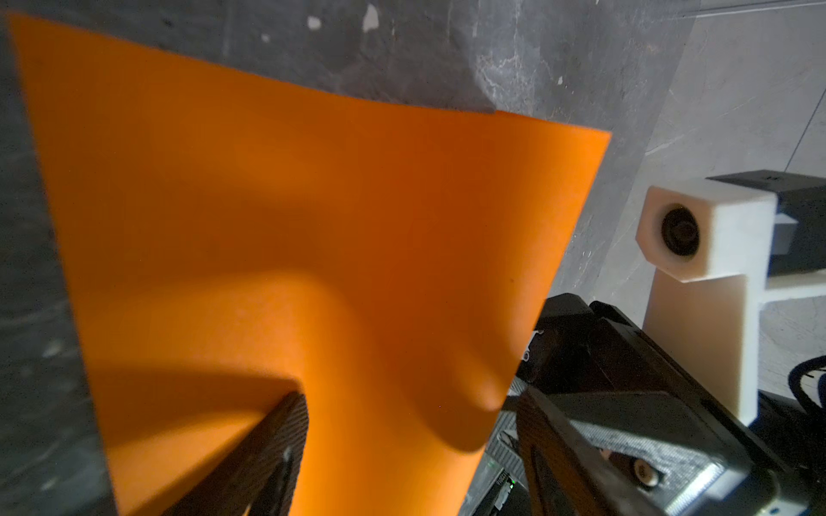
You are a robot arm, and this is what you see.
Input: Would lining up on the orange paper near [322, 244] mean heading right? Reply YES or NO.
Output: NO
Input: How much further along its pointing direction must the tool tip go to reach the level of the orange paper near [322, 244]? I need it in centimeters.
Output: Looks like 0.7 cm.
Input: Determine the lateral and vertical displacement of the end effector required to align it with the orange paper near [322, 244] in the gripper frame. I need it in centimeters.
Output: Move the gripper 2.3 cm to the left and 5.4 cm up.
